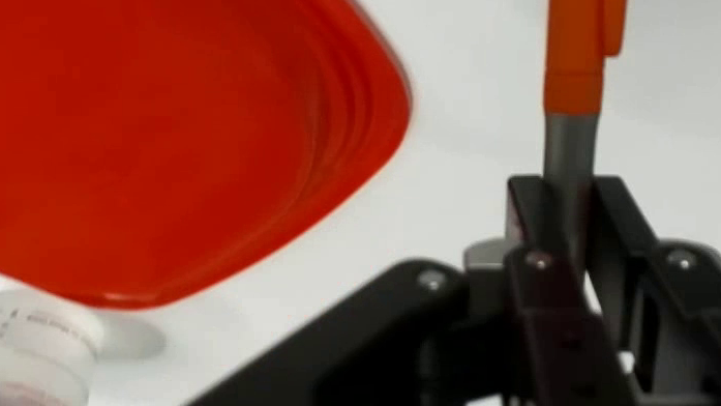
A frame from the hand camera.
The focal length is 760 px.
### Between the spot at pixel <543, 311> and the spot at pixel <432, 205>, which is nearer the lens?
The spot at pixel <543, 311>.

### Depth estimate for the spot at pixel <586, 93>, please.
Approximately 14.7cm.

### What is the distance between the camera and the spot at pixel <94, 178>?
Approximately 33.6cm.

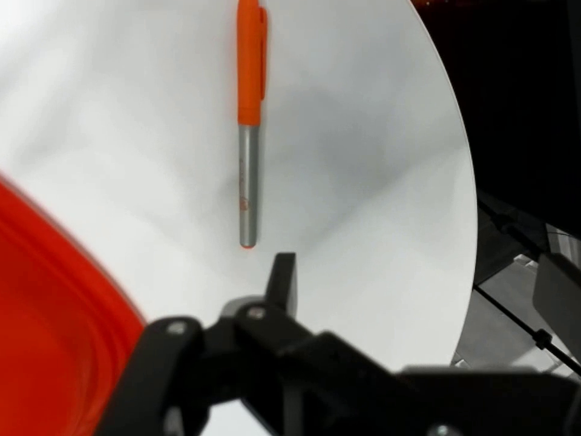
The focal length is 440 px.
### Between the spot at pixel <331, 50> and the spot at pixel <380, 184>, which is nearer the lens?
The spot at pixel <331, 50>.

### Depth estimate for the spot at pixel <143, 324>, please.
Approximately 26.7cm.

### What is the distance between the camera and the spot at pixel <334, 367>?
Approximately 8.7cm.

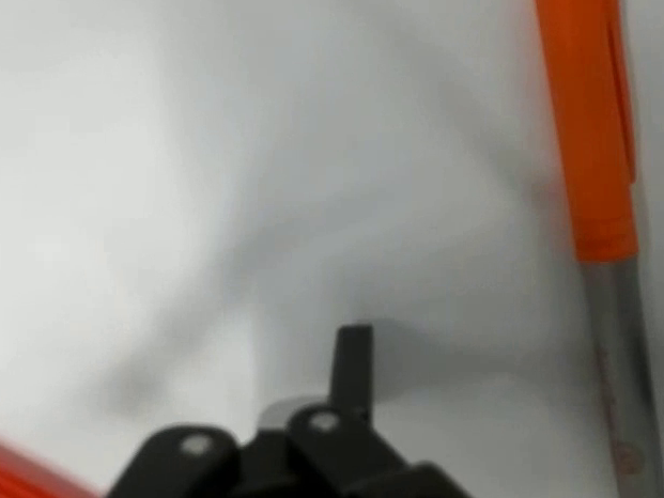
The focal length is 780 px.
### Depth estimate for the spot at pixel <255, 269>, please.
Approximately 16.1cm.

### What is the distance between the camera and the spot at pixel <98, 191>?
Approximately 15.7cm.

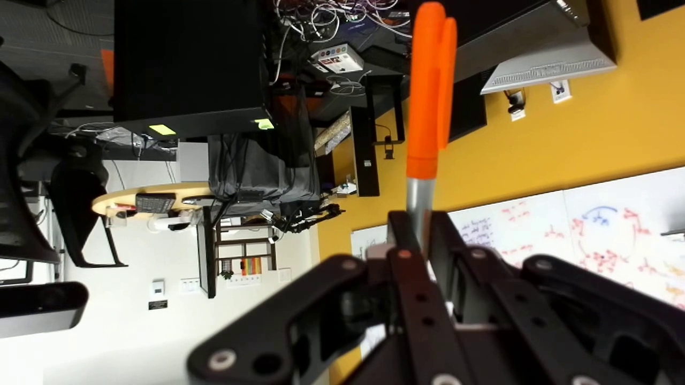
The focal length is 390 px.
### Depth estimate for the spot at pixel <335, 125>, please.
Approximately 307.4cm.

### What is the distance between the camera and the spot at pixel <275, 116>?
Approximately 159.7cm.

